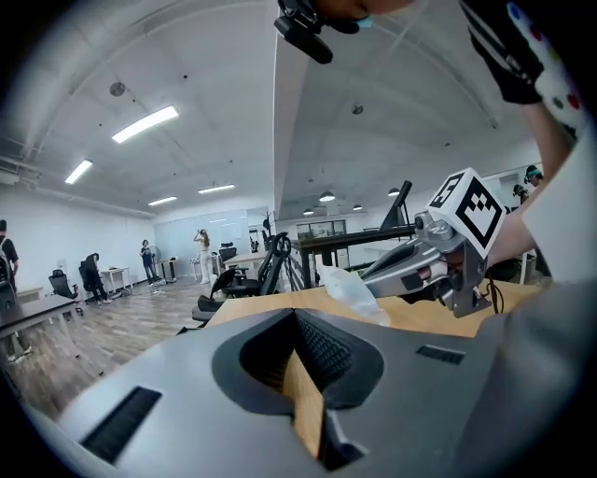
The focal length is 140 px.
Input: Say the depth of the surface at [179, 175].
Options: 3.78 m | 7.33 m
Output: 3.78 m
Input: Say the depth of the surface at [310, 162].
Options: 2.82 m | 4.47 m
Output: 4.47 m
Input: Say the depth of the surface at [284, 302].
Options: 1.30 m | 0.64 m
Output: 0.64 m
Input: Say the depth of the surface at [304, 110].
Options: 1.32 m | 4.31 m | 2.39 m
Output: 2.39 m
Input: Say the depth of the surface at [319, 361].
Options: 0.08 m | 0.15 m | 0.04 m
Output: 0.08 m
